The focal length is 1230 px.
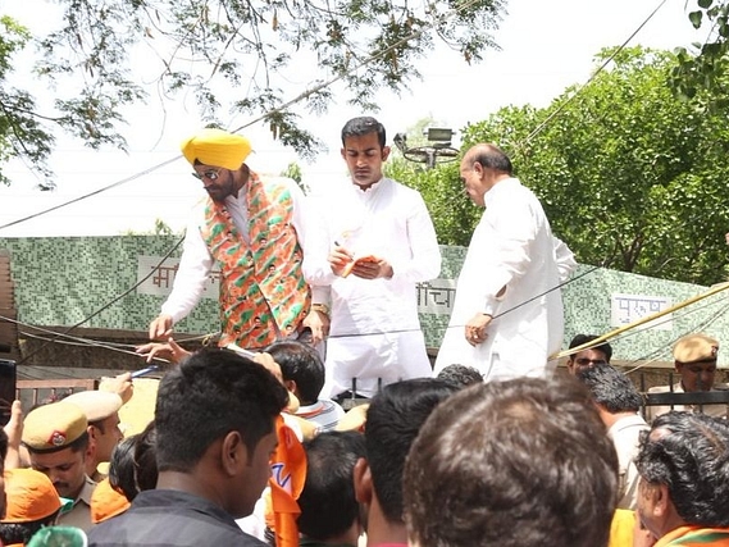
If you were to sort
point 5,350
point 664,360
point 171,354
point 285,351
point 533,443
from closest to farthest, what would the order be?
point 533,443 < point 285,351 < point 171,354 < point 5,350 < point 664,360

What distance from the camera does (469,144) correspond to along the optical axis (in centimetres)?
3145

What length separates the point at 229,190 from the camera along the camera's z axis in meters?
6.39

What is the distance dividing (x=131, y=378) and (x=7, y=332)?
2.44 metres

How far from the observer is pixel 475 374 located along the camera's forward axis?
17.7 feet

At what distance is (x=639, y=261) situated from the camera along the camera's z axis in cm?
2965

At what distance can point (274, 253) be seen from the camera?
21.2 feet

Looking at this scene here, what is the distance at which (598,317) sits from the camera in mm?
11854

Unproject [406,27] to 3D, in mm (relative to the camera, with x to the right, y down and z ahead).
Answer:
(246, -1430, 7139)

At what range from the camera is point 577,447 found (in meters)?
1.57

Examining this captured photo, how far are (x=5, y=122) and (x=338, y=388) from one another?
3678 mm

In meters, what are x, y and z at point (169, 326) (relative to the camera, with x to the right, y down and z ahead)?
(-1.00, 0.27, 6.28)

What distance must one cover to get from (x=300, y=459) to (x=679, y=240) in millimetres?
26036

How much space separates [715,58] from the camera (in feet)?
22.1

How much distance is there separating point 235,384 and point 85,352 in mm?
6533

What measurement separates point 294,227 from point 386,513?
4.14 meters

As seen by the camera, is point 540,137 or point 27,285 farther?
point 540,137

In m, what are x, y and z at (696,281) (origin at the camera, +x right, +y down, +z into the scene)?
(7.83, 0.18, 28.92)

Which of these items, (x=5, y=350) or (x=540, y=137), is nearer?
(x=5, y=350)

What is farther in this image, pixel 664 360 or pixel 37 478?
pixel 664 360

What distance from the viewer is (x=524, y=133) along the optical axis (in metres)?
29.9

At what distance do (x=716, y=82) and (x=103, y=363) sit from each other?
16.3 ft

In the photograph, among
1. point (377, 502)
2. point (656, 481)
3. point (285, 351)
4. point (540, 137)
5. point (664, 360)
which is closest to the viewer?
point (377, 502)
